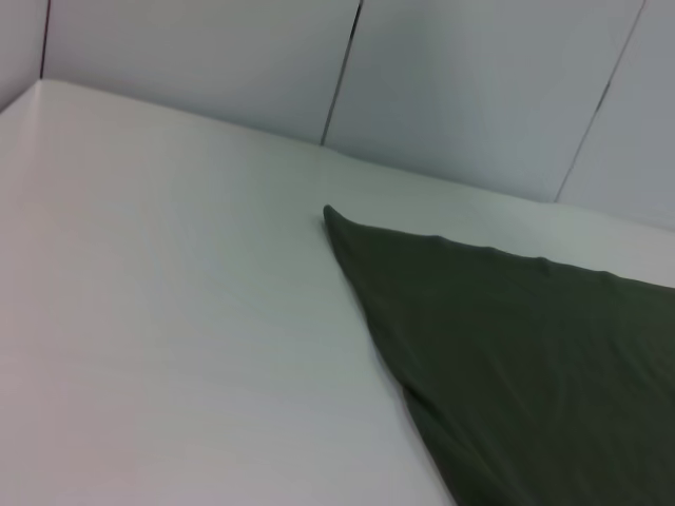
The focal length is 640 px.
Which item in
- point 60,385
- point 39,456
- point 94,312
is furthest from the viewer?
point 94,312

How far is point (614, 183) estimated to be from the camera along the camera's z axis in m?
1.046

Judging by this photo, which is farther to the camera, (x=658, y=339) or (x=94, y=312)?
(x=658, y=339)

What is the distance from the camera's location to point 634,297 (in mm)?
723

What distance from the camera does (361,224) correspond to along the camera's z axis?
0.684 meters

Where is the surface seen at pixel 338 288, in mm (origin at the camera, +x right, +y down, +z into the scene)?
(6, 26, 527)

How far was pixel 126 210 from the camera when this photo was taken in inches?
21.51

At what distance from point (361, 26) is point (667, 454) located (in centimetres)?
65.5

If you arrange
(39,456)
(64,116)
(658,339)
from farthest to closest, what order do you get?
1. (64,116)
2. (658,339)
3. (39,456)

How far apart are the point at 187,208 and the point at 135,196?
0.150 feet

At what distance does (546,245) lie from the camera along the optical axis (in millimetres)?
816

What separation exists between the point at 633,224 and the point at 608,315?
19.30 inches

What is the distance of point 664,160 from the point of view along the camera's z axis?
1.045 metres

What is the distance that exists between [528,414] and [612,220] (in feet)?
2.323

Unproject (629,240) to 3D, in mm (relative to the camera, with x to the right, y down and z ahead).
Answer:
(441, -24, 961)

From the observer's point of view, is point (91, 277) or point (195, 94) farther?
point (195, 94)

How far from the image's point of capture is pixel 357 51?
35.07 inches

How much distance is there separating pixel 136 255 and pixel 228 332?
11.0 cm

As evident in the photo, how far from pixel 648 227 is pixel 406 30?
53.3 cm

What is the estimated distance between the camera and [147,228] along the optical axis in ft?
1.724

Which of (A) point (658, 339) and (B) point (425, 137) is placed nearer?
(A) point (658, 339)

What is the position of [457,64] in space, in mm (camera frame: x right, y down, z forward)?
(179, -274, 919)

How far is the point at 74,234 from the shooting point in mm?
481
